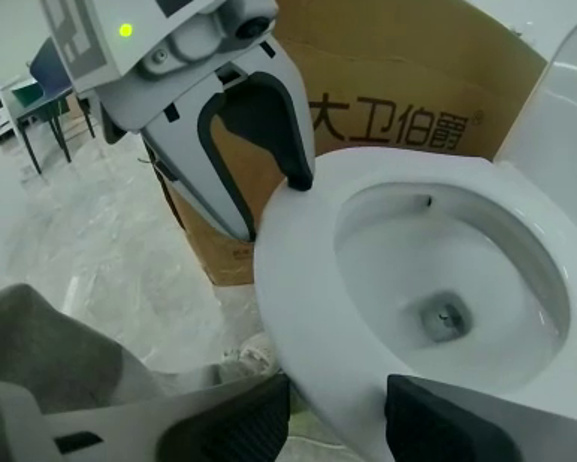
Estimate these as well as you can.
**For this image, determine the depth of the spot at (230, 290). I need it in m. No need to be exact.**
0.59 m

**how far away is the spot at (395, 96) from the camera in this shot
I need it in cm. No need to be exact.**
32 cm

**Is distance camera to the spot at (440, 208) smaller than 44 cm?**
Yes

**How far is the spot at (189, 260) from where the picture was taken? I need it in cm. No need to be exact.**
66 cm

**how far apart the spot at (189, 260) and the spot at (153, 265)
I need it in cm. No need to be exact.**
12 cm

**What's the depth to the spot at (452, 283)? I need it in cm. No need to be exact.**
33 cm

